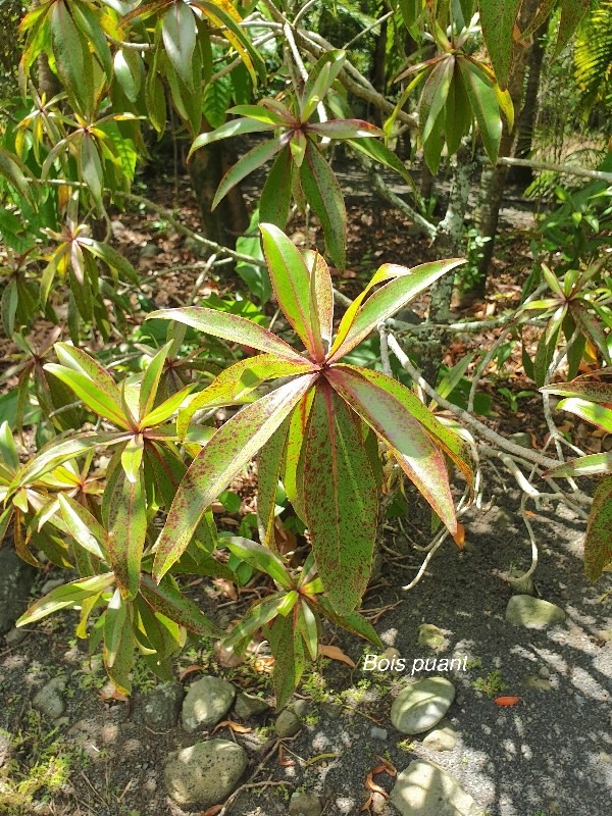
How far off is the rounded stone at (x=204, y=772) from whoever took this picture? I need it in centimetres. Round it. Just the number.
137
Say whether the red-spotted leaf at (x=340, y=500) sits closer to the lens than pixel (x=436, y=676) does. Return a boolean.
True
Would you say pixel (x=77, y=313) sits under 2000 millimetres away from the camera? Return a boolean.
True
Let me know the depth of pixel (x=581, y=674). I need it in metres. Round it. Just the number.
1.45
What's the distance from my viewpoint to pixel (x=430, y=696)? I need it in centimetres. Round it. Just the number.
143
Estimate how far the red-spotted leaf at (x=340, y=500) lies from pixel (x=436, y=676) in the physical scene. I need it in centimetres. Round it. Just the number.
78
